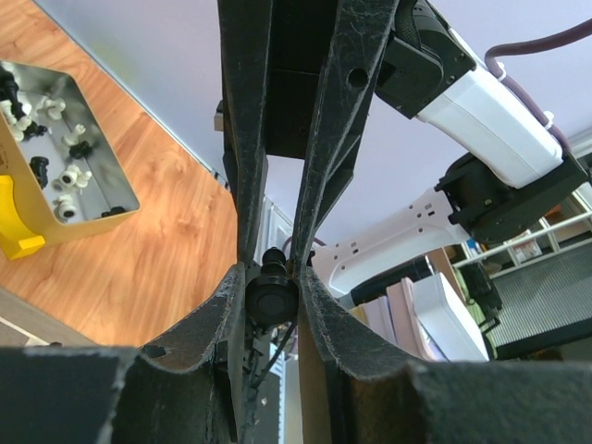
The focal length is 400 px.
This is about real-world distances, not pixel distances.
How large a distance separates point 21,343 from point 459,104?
0.403 metres

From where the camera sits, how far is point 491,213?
43.6cm

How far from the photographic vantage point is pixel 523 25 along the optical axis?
638mm

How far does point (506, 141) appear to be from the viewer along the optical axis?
36.7cm

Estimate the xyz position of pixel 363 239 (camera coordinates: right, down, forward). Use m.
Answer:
(0.089, 0.023, 0.532)

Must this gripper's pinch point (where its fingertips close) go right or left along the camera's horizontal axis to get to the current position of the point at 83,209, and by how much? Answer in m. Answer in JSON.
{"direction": "left", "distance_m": 0.237}

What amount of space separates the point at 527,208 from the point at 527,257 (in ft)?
14.773

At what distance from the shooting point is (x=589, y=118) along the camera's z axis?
748 millimetres

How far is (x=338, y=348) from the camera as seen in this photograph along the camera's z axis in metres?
0.077

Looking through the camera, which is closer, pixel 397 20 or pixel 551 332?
pixel 397 20

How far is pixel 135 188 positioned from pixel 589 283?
4.737 metres

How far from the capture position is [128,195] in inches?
18.35

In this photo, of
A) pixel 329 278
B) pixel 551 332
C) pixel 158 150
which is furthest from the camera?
pixel 551 332

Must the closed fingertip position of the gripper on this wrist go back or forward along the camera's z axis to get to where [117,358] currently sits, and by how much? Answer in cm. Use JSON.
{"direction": "back", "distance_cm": 11.6}

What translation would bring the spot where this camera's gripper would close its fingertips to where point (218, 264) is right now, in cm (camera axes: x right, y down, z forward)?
(-11.3, 4.7, 47.4)

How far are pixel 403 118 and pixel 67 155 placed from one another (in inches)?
22.23

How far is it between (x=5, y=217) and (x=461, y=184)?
47.6 cm

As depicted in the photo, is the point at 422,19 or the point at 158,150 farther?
the point at 158,150

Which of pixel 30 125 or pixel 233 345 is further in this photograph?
pixel 30 125

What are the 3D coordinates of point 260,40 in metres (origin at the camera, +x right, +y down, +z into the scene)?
(-0.014, -0.069, 0.152)

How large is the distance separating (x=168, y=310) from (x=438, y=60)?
1.319ft

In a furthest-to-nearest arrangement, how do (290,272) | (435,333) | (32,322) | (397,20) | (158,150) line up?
(435,333) > (158,150) > (32,322) > (397,20) > (290,272)

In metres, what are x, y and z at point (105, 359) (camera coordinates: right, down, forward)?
(-0.016, 0.012, 0.033)

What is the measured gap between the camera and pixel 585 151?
29.88 inches

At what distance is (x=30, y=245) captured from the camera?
353 millimetres

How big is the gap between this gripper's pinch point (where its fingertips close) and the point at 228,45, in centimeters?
8.9

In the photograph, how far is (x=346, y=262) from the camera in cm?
53.4
